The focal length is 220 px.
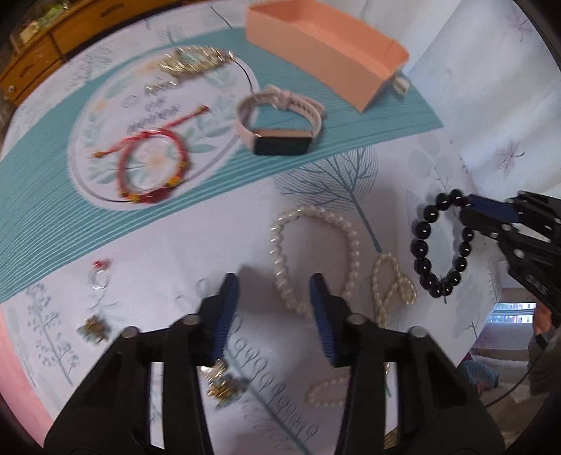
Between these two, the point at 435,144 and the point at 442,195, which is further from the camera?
the point at 435,144

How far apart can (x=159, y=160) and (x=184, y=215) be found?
52mm

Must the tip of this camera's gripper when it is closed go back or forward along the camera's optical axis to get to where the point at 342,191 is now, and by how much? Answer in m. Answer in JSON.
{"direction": "forward", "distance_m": 0.029}

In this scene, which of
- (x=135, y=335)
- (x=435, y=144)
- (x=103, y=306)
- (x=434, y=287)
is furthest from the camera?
(x=435, y=144)

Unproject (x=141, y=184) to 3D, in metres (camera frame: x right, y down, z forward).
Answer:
(-0.102, -0.027, 0.140)

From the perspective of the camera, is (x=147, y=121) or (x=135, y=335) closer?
(x=135, y=335)

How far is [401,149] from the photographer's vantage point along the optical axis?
181 millimetres

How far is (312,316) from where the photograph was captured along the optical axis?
0.14 meters

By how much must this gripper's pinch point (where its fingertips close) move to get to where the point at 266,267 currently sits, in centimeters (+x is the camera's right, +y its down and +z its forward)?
(-0.5, -0.4, 0.9)

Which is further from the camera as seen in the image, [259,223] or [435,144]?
[435,144]

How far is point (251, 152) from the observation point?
15.7 cm

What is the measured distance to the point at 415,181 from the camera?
175 mm

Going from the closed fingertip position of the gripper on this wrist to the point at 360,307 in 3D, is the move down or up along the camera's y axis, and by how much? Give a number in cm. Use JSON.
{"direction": "down", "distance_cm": 3.0}

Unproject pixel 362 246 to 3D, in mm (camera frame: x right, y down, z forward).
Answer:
(65, 20, 152)

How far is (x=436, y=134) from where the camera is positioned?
201 millimetres

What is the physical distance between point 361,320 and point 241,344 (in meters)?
0.09

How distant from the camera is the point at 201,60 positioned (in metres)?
0.18

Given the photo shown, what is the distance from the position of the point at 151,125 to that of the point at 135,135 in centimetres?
1.7

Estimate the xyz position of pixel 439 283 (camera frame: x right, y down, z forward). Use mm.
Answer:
(147, 57, 145)

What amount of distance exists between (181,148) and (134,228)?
7.1 centimetres

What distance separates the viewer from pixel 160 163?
14.6 cm

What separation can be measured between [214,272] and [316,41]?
216mm

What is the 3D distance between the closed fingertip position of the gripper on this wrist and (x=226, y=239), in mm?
40

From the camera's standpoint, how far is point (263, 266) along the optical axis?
14.0 cm

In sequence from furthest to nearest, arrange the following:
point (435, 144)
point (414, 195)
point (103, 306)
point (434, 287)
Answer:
point (435, 144) → point (414, 195) → point (434, 287) → point (103, 306)

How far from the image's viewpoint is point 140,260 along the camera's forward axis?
0.13m

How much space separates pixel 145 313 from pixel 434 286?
0.23 meters
